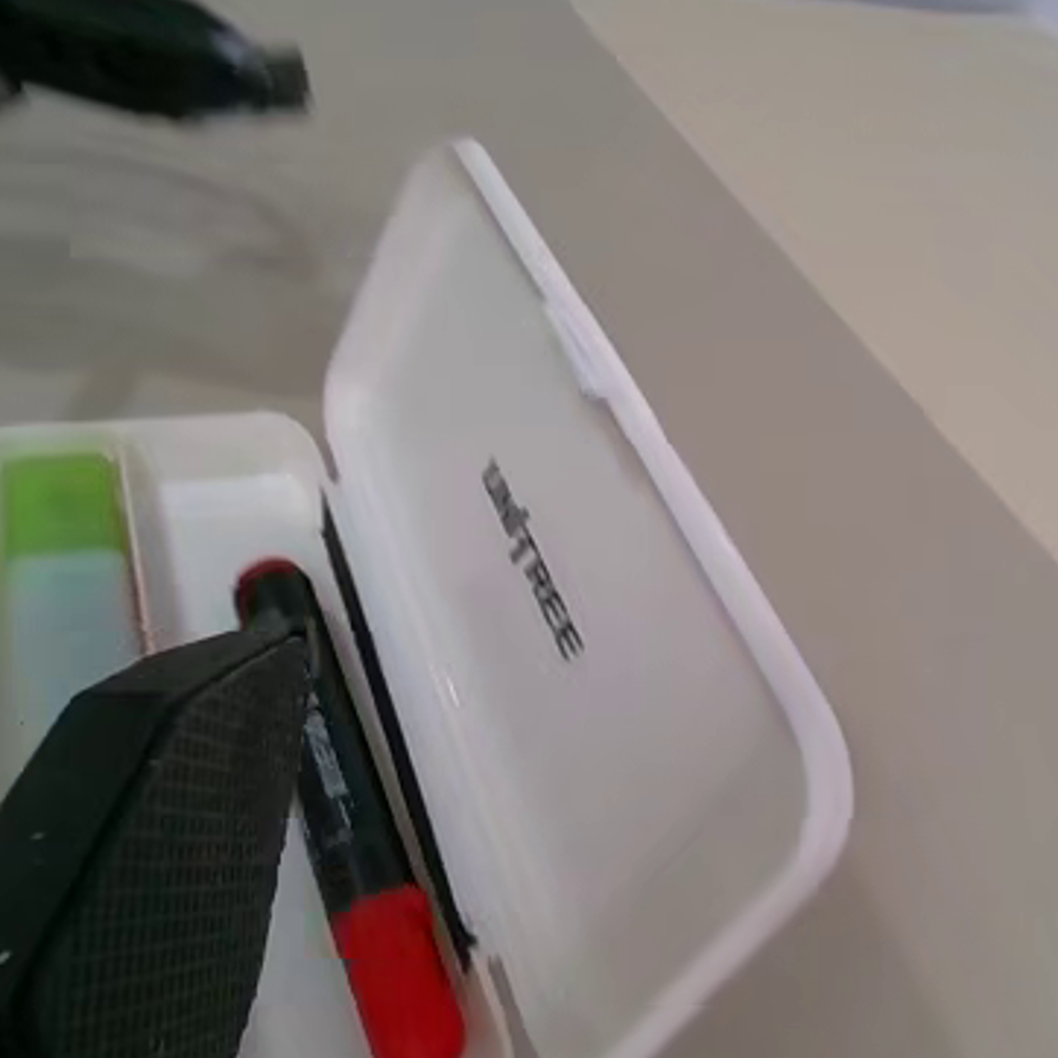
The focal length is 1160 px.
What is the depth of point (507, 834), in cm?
22.2
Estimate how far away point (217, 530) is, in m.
0.292
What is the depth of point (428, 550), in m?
0.265
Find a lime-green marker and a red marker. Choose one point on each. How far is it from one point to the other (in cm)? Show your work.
Lime-green marker: at (77, 635), depth ≈ 25.0 cm
Red marker: at (381, 922), depth ≈ 21.0 cm
Offset across the image ≈ 9.0 cm
Depth offset = 25.0 - 21.0 = 4.0 cm
Total distance = sqrt(offset across the image^2 + depth offset^2) = sqrt(9.0^2 + 4.0^2) = 9.8 cm
